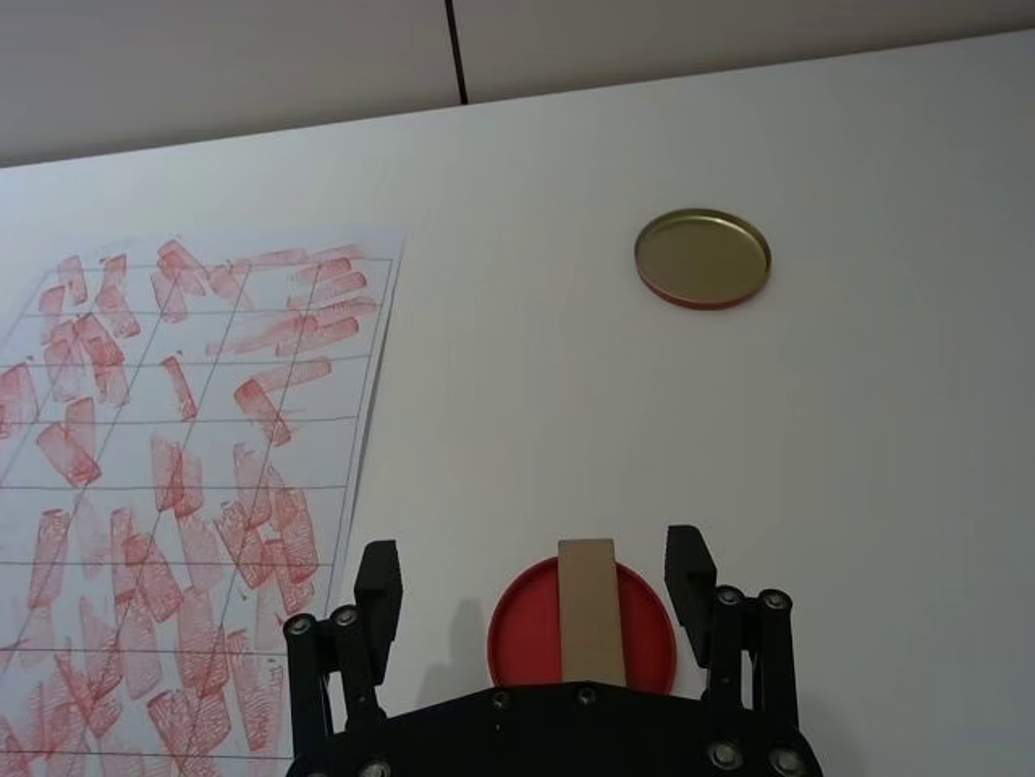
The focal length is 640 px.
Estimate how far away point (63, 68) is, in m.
0.367
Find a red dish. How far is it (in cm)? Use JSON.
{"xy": [519, 640], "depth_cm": 22.5}
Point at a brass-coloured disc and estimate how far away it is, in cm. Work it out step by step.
Location: (704, 261)
Edge pixels: (634, 259), (770, 259)
Size in pixels = 770 - 634 = 136 px
True size ≈ 6.6 cm
Depth = focal length × true size / size in pixels = 640 × 6.6 / 136 = 31.1 cm
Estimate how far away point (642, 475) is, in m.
0.262
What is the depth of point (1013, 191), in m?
0.331
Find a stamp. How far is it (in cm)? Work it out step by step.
Location: (586, 607)
Edge pixels: (560, 614), (620, 611)
Size in pixels = √((620 - 560)² + (614 - 611)²) = 60 px
True size ≈ 1.8 cm
Depth = focal length × true size / size in pixels = 640 × 1.8 / 60 = 19.2 cm
